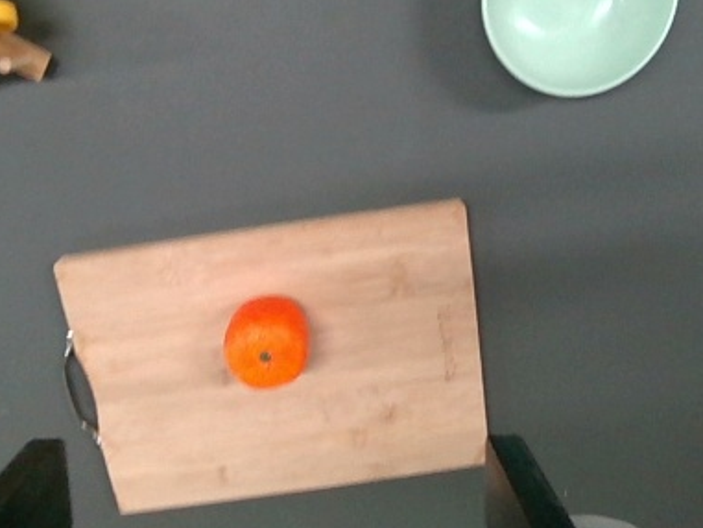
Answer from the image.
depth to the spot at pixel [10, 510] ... 12.4 cm.
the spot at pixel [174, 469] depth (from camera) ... 63.1 cm.
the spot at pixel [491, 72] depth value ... 54.4 cm.
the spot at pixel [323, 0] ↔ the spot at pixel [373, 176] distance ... 14.0 cm.
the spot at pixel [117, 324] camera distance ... 58.2 cm.
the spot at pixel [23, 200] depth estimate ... 55.7 cm.
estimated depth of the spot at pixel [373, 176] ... 56.7 cm.
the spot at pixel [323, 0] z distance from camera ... 52.0 cm.
